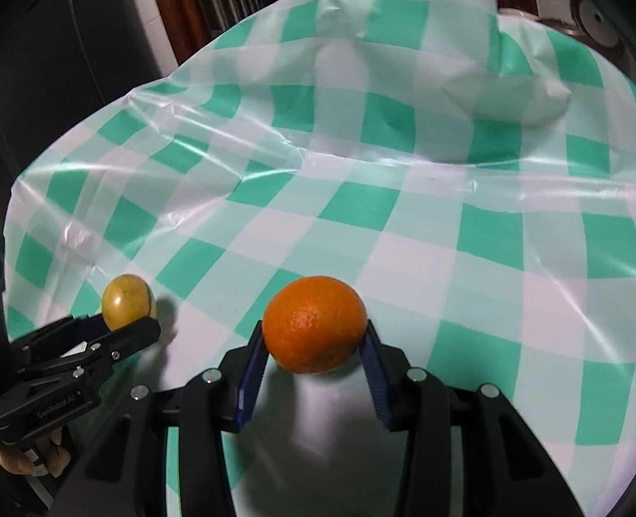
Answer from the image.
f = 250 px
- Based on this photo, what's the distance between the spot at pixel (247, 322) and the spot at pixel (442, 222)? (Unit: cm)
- 15.5 centimeters
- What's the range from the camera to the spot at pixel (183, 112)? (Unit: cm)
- 24.9 centimeters
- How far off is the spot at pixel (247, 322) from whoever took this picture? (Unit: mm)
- 148 millimeters
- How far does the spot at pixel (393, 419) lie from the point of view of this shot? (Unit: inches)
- 2.4 inches
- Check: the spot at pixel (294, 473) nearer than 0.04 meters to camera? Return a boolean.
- False
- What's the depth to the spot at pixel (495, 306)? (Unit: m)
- 0.121 meters
